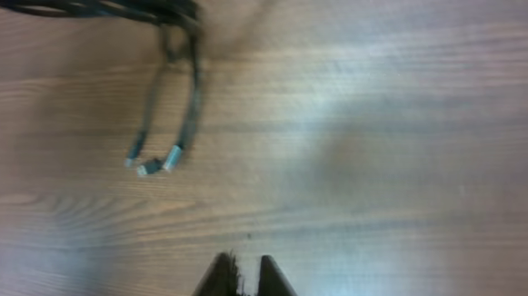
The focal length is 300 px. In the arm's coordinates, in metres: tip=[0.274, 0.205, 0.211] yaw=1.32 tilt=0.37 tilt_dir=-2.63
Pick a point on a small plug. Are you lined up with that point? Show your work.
Small plug: at (151, 166)
Where the gripper would land: (306, 161)
Error right in the picture: about -0.187 m
Error up in the picture: about -0.016 m
Picture right, in the arm's axes = (cos(yaw), sin(yaw)) = (cos(1.32), sin(1.32)) = (0.248, 0.969)
Picture up, in the arm's axes = (-sin(yaw), cos(yaw)) = (-0.969, 0.248)
Move = error right * picture right + error up * picture up = -0.187 * (0.248, 0.969) + (-0.016) * (-0.969, 0.248) = (-0.031, -0.185) m
New position = tip + move = (0.274, 0.205) + (-0.031, -0.185) = (0.243, 0.020) m
Distance to move = sqrt((-0.031)^2 + (-0.185)^2) = 0.188 m
Lined up (within 0.02 m)? 0.188 >= 0.02, so no
